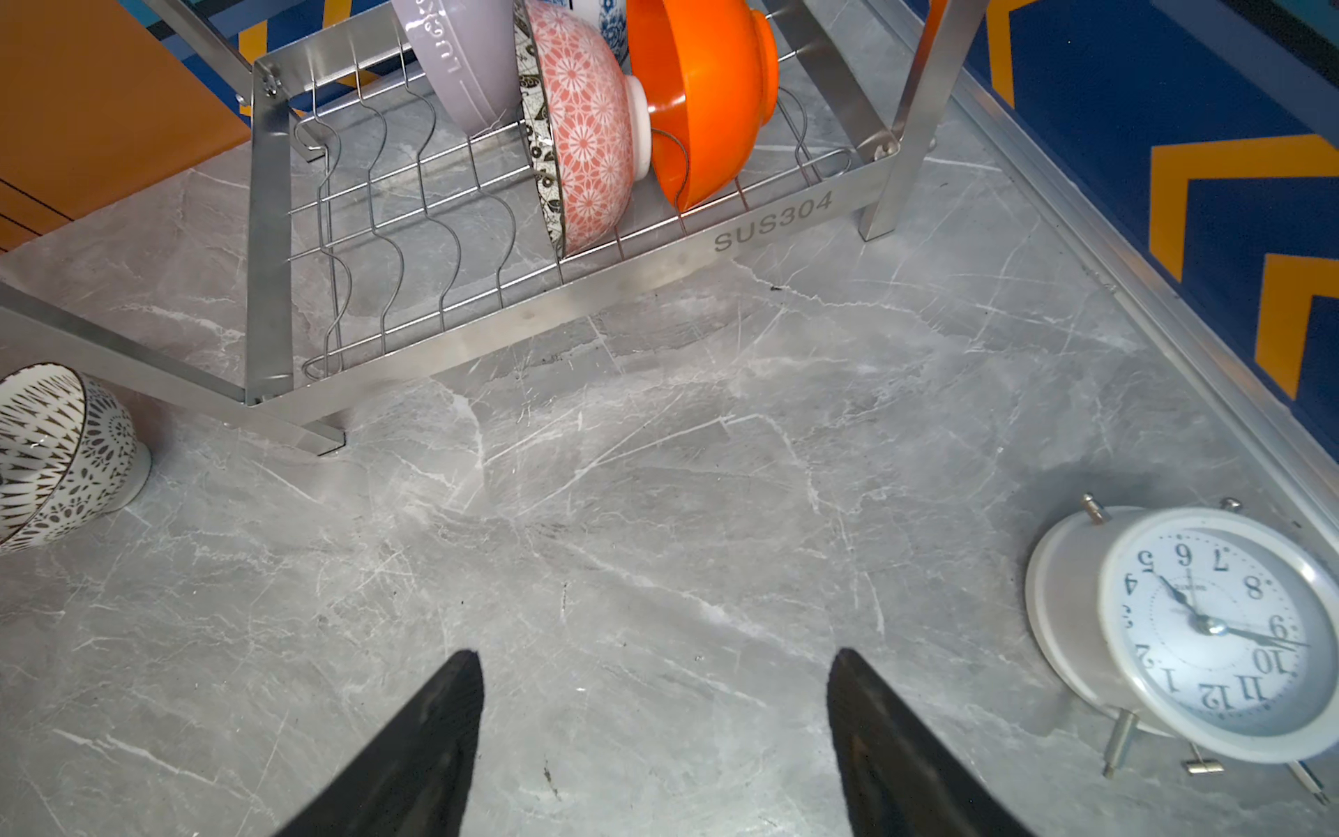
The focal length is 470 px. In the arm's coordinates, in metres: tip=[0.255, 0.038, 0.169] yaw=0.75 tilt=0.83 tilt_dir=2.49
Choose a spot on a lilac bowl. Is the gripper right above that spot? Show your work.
Lilac bowl: pixel (464, 64)
Spot straight below the gripper: (713, 628)
Gap right in the image ~ -0.130 m
Gap up in the image ~ 0.285 m
Image right, in the arm's axes = (cos(yaw), sin(yaw)) = (cos(0.75), sin(0.75)) = (0.732, 0.682)
Image up, in the arm's axes = (-sin(yaw), cos(yaw)) = (-0.682, 0.732)
Move = gap right * image right + gap up * image up = -0.130 * (0.732, 0.682) + 0.285 * (-0.682, 0.732) = (-0.290, 0.120) m
Target = tip + move = (0.255, 0.038) + (-0.290, 0.120) = (-0.035, 0.158) m
Length of the move = sqrt((-0.290)**2 + 0.120**2) = 0.314 m
Lined up (within 0.02 m)? 0.314 >= 0.02, so no
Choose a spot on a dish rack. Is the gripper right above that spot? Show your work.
Dish rack: pixel (579, 290)
Spot straight below the gripper: (713, 628)
Gap right in the image ~ -0.060 m
Gap up in the image ~ 0.153 m
Image right, in the arm's axes = (cos(yaw), sin(yaw)) = (cos(0.75), sin(0.75)) = (0.732, 0.682)
Image up, in the arm's axes = (-sin(yaw), cos(yaw)) = (-0.682, 0.732)
Move = gap right * image right + gap up * image up = -0.060 * (0.732, 0.682) + 0.153 * (-0.682, 0.732) = (-0.148, 0.071) m
Target = tip + move = (0.255, 0.038) + (-0.148, 0.071) = (0.107, 0.109) m
Length of the move = sqrt((-0.148)**2 + 0.071**2) = 0.164 m
Lined up (within 0.02 m)? 0.164 >= 0.02, so no
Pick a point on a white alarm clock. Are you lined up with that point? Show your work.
White alarm clock: pixel (1204, 638)
Spot straight below the gripper: (713, 628)
Gap right in the image ~ 0.186 m
Gap up in the image ~ 0.003 m
Image right, in the arm's axes = (cos(yaw), sin(yaw)) = (cos(0.75), sin(0.75)) = (0.732, 0.682)
Image up, in the arm's axes = (-sin(yaw), cos(yaw)) = (-0.682, 0.732)
Move = gap right * image right + gap up * image up = 0.186 * (0.732, 0.682) + 0.003 * (-0.682, 0.732) = (0.134, 0.129) m
Target = tip + move = (0.255, 0.038) + (0.134, 0.129) = (0.389, 0.167) m
Length of the move = sqrt(0.134**2 + 0.129**2) = 0.186 m
Lined up (within 0.02 m)? 0.186 >= 0.02, so no
